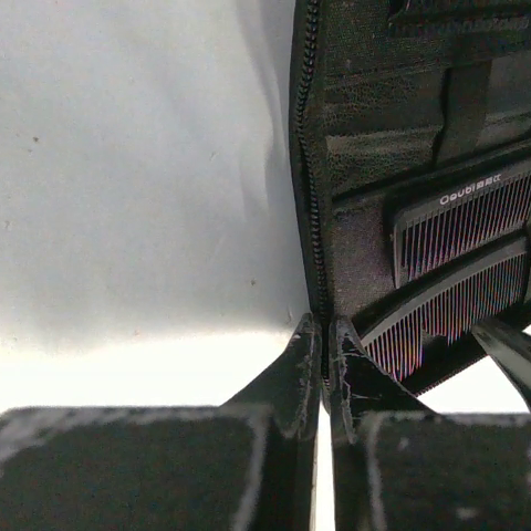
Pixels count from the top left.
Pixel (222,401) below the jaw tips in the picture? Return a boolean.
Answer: true
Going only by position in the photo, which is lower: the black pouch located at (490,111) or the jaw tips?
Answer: the jaw tips
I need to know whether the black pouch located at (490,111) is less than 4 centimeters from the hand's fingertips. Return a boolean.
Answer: false
